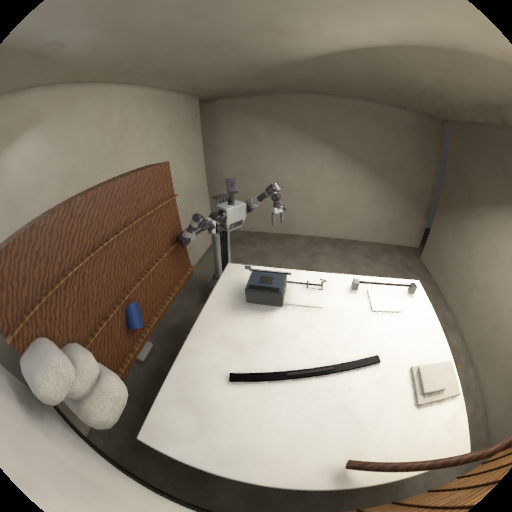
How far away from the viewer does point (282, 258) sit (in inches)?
126.75

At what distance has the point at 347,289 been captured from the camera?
152.8 centimetres

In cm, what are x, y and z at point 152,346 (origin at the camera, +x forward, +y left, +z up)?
(186.2, 114.8, -100.4)

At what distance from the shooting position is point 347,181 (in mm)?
3061

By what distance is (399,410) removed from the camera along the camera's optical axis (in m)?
0.665

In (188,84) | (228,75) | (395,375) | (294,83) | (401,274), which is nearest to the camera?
(395,375)

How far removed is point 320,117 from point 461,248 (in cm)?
296.6

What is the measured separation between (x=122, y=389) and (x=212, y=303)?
91.2 cm

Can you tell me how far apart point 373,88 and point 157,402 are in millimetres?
3639

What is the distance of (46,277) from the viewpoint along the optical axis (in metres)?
0.542

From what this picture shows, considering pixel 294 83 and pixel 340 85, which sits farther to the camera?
pixel 294 83

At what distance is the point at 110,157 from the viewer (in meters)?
1.301

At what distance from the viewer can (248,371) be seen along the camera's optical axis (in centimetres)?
101.7

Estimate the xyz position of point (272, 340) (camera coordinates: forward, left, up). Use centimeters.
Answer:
(119.3, -10.5, -53.7)

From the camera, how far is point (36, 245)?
484mm

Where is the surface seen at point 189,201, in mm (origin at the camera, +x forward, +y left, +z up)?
(2780, 984, 807)

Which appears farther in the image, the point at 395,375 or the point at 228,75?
the point at 228,75

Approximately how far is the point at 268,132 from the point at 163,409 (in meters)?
3.673

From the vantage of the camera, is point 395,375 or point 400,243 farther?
point 400,243

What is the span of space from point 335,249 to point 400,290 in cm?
198.2

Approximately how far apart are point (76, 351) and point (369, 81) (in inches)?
130.62

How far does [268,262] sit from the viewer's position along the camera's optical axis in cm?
314.5

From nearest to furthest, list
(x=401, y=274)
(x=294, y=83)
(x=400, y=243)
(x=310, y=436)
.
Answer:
1. (x=310, y=436)
2. (x=294, y=83)
3. (x=401, y=274)
4. (x=400, y=243)
